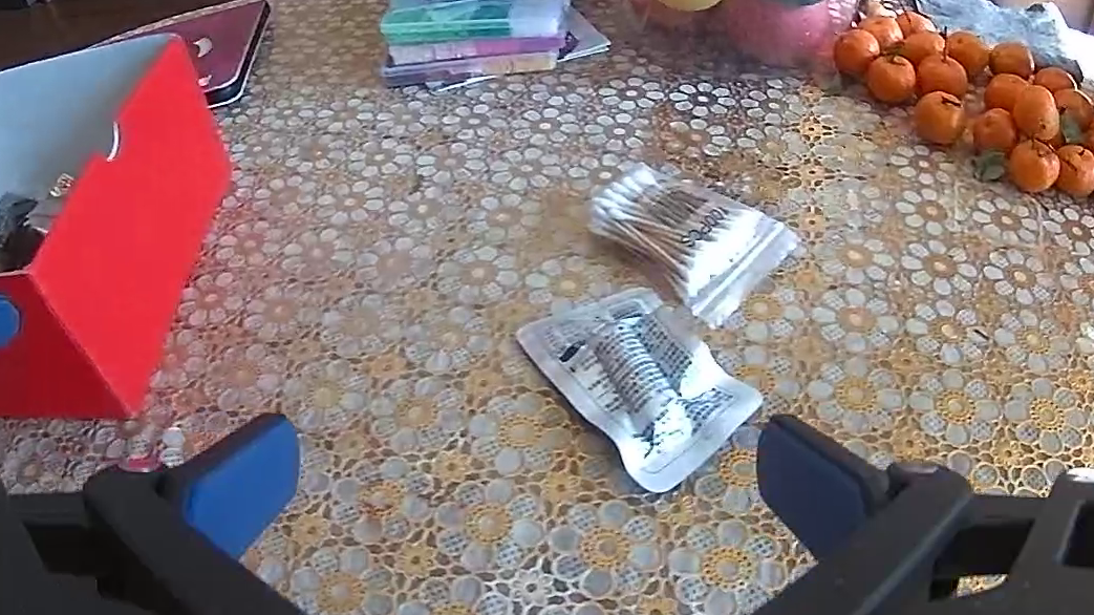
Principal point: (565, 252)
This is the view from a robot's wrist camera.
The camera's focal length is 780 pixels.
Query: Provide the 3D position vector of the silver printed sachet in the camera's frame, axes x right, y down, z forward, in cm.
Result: (4.5, 6.0, 32.8)
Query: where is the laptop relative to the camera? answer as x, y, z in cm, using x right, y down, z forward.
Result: (-25.7, -16.2, 61.2)
